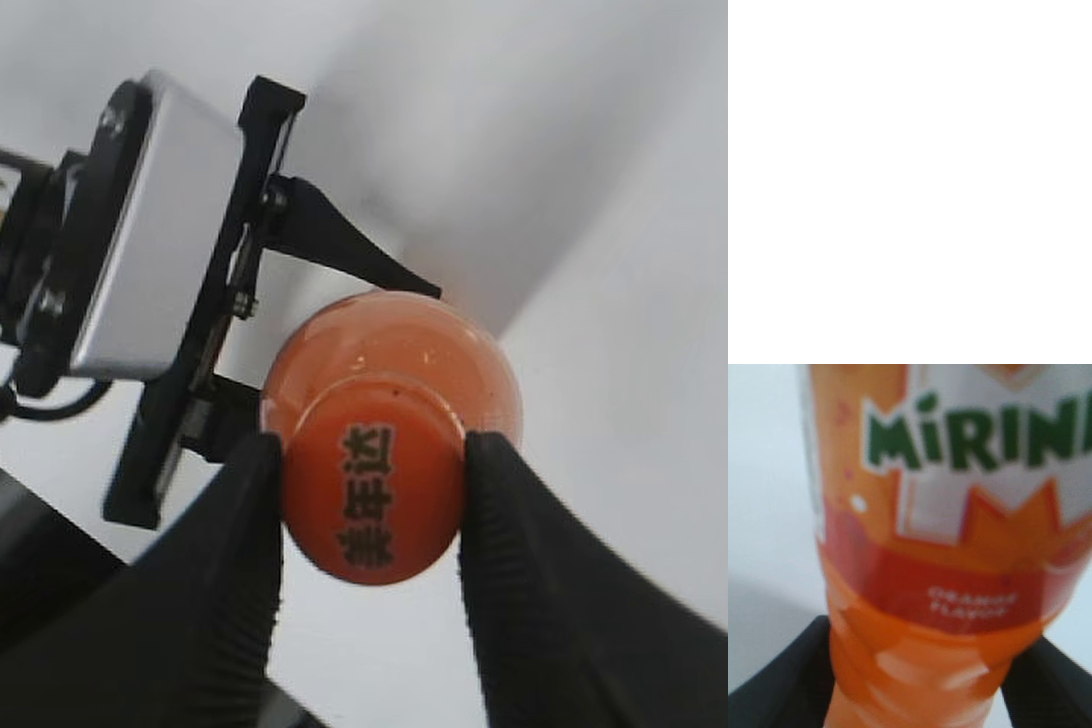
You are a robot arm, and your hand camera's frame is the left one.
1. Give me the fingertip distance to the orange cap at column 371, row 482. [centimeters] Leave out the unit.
1.2
